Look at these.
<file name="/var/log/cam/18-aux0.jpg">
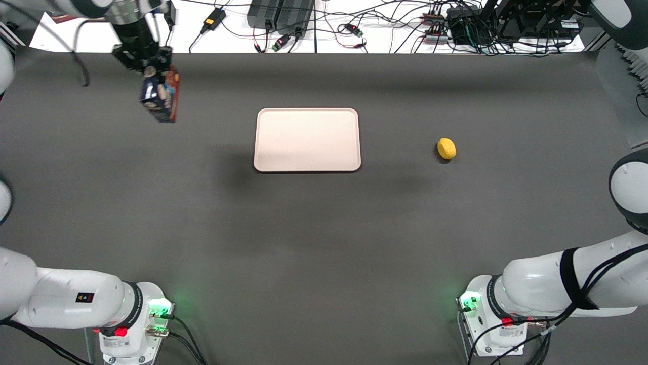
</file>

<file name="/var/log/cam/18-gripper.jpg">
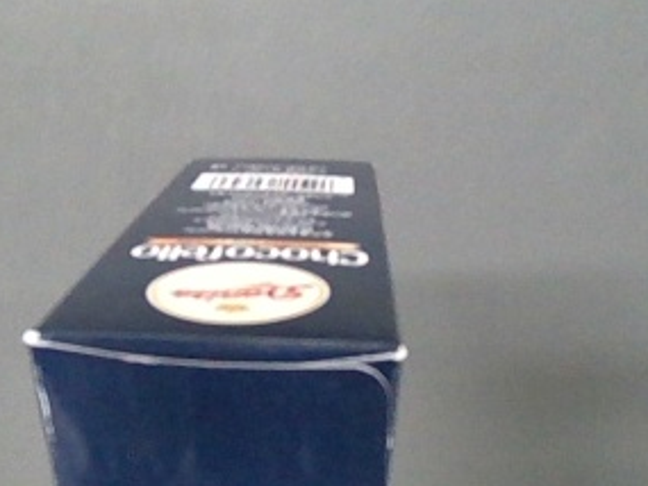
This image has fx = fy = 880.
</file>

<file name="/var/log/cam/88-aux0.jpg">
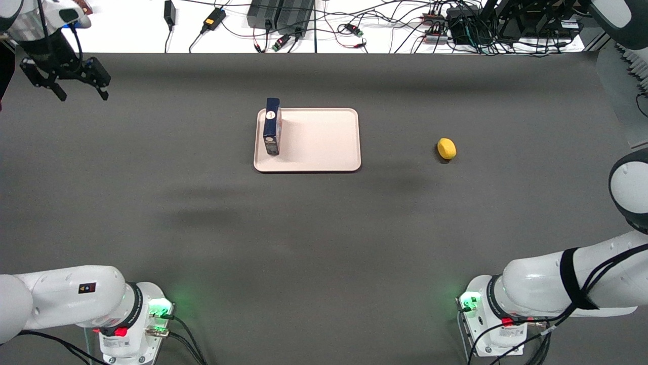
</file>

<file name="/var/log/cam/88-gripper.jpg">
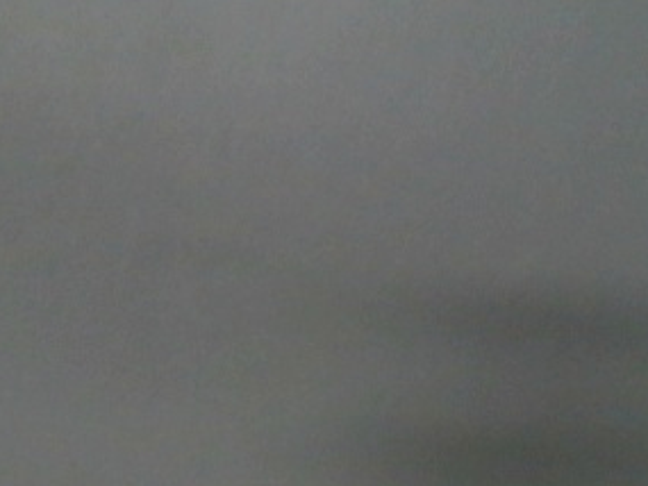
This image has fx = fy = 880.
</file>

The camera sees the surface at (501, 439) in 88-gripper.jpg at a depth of 58cm.
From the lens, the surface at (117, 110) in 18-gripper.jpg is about 38cm away.
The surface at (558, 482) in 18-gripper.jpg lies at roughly 41cm from the camera.
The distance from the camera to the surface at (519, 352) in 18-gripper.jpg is 40cm.
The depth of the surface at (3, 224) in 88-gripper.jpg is 56cm.
